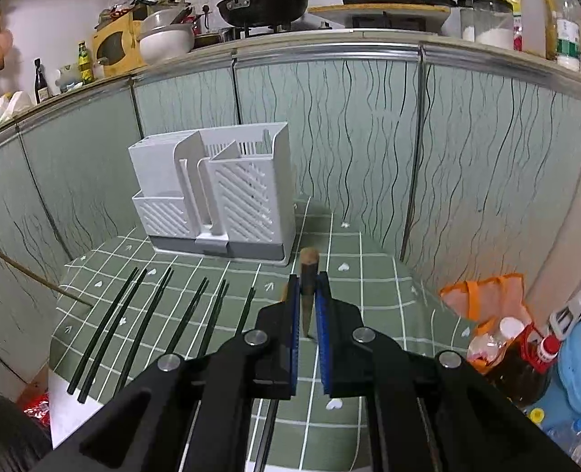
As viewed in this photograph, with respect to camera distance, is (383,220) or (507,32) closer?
(507,32)

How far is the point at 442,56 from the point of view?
392 millimetres

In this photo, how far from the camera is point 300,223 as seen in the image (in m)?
0.48

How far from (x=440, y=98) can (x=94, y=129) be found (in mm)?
963

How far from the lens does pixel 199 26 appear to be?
1.08 metres

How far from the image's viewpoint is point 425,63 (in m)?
0.42

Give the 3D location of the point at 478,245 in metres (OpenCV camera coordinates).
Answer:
(0.471, 0.031, 0.587)

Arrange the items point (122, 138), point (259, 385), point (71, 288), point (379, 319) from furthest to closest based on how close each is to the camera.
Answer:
point (122, 138) > point (71, 288) > point (379, 319) > point (259, 385)

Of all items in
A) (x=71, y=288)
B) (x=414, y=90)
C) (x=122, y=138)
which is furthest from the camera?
(x=122, y=138)

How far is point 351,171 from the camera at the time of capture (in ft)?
2.11

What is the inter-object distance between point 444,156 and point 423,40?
250 mm

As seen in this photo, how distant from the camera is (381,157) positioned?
0.59 metres

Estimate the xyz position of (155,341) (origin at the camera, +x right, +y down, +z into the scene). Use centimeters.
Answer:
(-17.0, 13.4, 30.3)

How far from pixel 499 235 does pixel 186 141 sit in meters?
0.70

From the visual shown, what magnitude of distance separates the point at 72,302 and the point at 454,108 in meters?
0.78

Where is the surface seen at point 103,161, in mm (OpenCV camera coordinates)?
(-625, -234, 751)

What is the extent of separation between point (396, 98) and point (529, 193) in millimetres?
381

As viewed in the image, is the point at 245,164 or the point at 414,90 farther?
the point at 414,90

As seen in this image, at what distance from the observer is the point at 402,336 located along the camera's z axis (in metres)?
0.28

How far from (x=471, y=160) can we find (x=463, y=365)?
1.878 ft

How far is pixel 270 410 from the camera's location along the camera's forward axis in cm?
23.6

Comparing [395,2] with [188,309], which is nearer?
[188,309]

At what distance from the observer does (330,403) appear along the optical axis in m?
0.24
